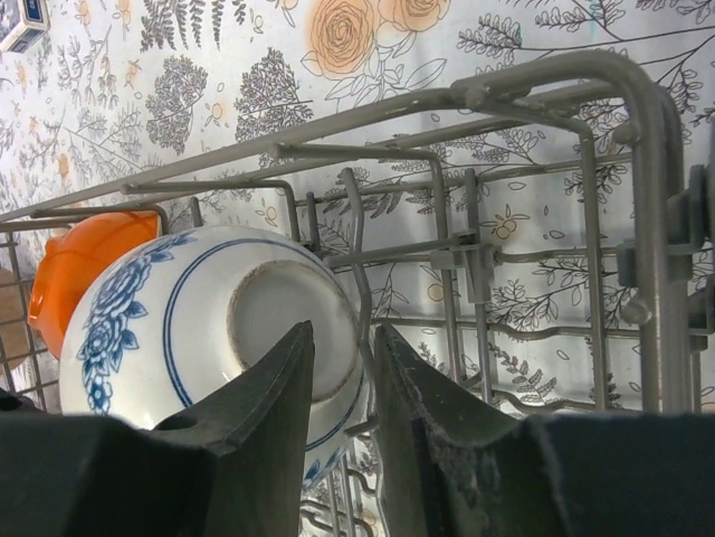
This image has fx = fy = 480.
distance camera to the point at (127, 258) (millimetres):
170
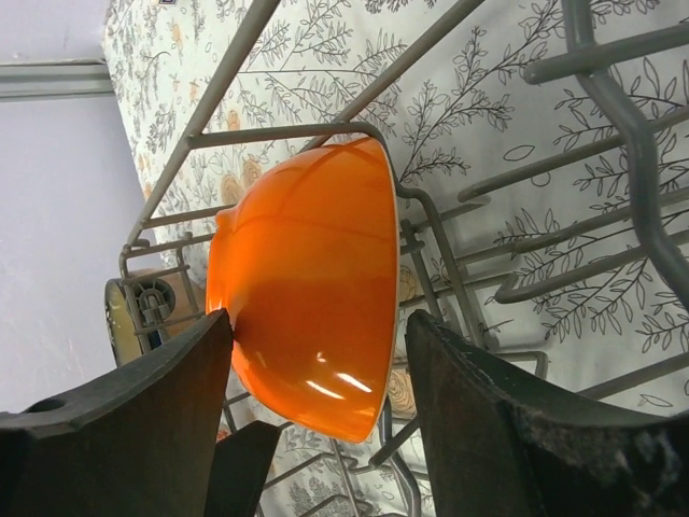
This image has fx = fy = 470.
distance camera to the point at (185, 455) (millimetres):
97
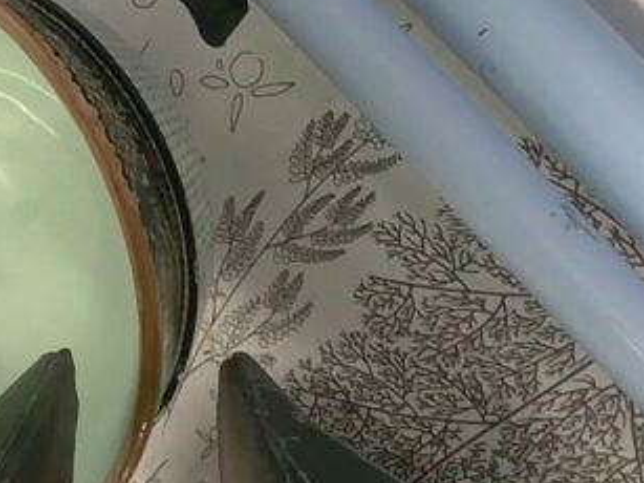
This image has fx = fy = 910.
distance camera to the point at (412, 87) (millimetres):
143
